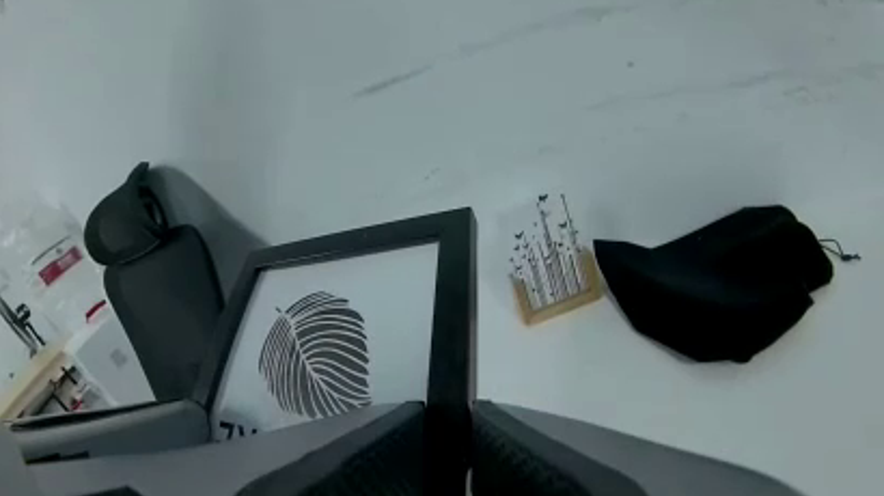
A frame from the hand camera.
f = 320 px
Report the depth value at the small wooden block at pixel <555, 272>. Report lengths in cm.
38.3
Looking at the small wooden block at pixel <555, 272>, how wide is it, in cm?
10.5
